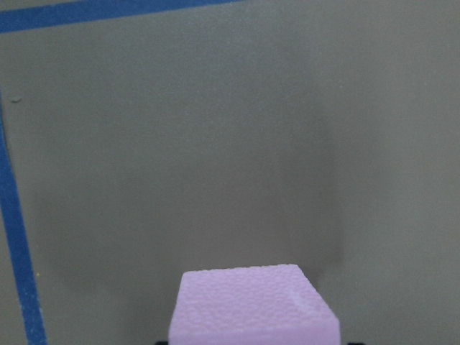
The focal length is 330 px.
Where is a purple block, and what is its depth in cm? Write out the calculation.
Position in the image: (266, 305)
Edge pixels: (176, 304), (325, 304)
Size in the image = 325 - 176 = 149 px
Real size: about 6.0 cm
Depth = focal length * real size / size in the image = 330 * 6.0 / 149 = 13.3 cm
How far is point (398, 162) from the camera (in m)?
0.180
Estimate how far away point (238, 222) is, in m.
0.177
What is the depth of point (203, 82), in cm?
17.0
